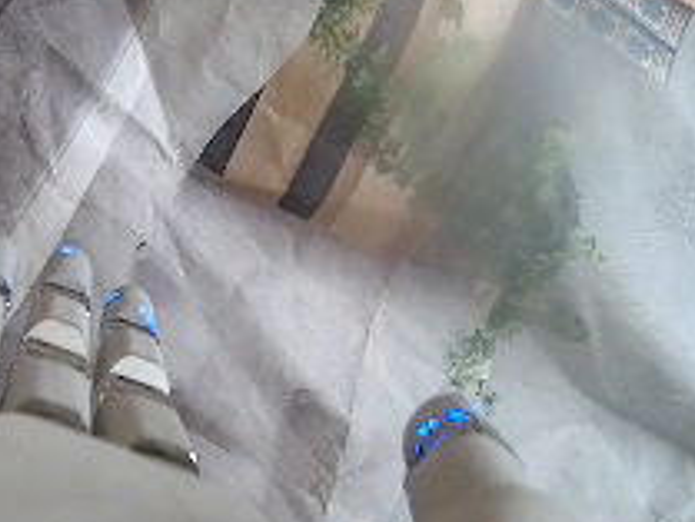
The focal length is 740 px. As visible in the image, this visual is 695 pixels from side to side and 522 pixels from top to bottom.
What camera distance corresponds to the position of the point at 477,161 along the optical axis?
1.986ft

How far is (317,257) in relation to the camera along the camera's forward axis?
60.0 centimetres

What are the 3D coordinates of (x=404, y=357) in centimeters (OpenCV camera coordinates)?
(3.6, 6.9, 63.0)

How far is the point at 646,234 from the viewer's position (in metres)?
0.676

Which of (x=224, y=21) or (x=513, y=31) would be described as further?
(x=513, y=31)

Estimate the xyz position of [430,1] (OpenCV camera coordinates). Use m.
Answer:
(0.054, -0.177, 0.590)

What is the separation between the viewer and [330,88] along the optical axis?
0.568 meters

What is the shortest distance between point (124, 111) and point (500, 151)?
28.0 centimetres

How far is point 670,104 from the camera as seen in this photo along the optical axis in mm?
686

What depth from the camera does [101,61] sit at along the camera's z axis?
51.9 centimetres

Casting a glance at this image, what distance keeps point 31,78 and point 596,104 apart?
16.98 inches

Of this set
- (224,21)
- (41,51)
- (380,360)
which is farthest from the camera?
(380,360)

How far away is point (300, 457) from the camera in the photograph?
567 millimetres

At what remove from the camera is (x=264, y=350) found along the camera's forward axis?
0.562 m

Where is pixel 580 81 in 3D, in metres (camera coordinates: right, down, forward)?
(0.164, -0.128, 0.648)

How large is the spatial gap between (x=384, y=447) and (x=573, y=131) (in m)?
0.264

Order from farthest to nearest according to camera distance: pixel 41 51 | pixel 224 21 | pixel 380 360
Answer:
1. pixel 380 360
2. pixel 224 21
3. pixel 41 51

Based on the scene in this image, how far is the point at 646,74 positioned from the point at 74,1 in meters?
0.446

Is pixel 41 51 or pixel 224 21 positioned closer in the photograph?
pixel 41 51

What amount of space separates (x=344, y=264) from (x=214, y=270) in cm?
11.0

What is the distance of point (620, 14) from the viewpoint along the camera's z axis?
664 millimetres

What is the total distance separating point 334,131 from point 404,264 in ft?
0.373

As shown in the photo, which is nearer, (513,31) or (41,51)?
(41,51)
